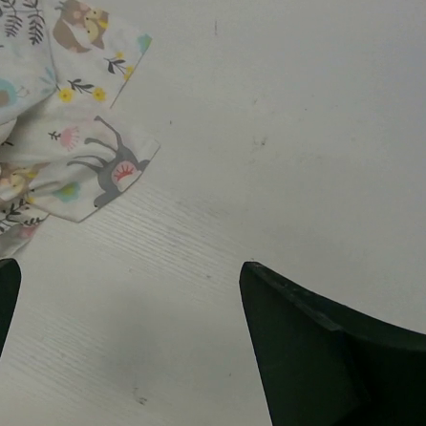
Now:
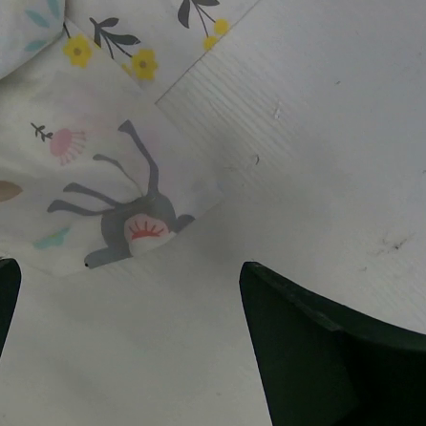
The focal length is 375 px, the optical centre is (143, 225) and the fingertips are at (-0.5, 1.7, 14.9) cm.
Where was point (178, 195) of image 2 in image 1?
[137, 149]
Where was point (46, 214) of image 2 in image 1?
[67, 167]
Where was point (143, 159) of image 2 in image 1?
[111, 132]
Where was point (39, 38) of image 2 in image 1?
[47, 88]
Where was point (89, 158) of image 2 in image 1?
[82, 143]
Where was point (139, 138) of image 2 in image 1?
[106, 122]
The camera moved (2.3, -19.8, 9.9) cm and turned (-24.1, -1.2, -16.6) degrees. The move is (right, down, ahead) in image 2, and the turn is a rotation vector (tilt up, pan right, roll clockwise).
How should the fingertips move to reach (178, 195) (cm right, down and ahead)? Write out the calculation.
Same point in image 1: (137, 149)
Lens distortion: small
Without the rotation = (137, 149) rotated by (24.1, 1.2, 16.6) degrees = (197, -37)
Shift in y = -37 − 195 = -232 px
Pixels from centre = -37 − 225 = -262 px
Depth = (focal length × move down − pixels from centre × move ahead) ÷ shift = (375 × (-19.8) − (-262) × 9.9) ÷ (-232) = (-7425 − (-2593.8)) ÷ (-232) = -4831.2 ÷ (-232) = 20.8 cm
Right of the camera = (x − centre x) × depth ÷ focal length = (178 − 143) × 20.8 ÷ 375 = 1.9 cm
Down from the camera = (y − centre y) × depth ÷ focal length = (195 − 225) × 20.8 ÷ 375 = -1.7 cm
Offset = (right, down, depth) − fingertips = (1.9, -1.7, 20.8) − (-0.5, 1.7, 14.9) = (2.4, -3.4, 5.9) cm
Between the fingers? no
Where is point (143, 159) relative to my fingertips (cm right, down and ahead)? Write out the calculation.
Same point in image 1: (111, 132)
Lens distortion: small
Without the rotation = (111, 132) rotated by (24.1, 1.2, 16.6) degrees = (173, -72)
Shift in y = -72 − 159 = -231 px
Pixels from centre = -72 − 225 = -297 px
Depth = (focal length × move down − pixels from centre × move ahead) ÷ shift = (375 × (-19.8) − (-297) × 9.9) ÷ (-231) = (-7425 − (-2940.3)) ÷ (-231) = -4484.7 ÷ (-231) = 19.4 cm
Right of the camera = (x − centre x) × depth ÷ focal length = (143 − 143) × 19.4 ÷ 375 = 0.0 cm
Down from the camera = (y − centre y) × depth ÷ focal length = (159 − 225) × 19.4 ÷ 375 = -3.4 cm
Offset = (right, down, depth) − fingertips = (0.0, -3.4, 19.4) − (-0.5, 1.7, 14.9) = (0.5, -5.1, 4.5) cm
Between the fingers? no
